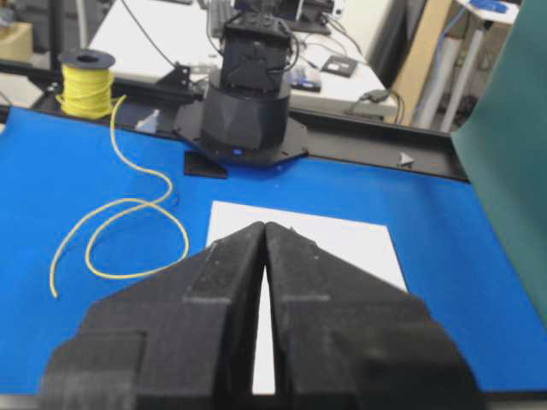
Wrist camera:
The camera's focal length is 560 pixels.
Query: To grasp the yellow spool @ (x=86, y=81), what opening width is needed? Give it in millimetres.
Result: 68 mm
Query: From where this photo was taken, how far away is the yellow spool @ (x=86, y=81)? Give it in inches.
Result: 30.7 in
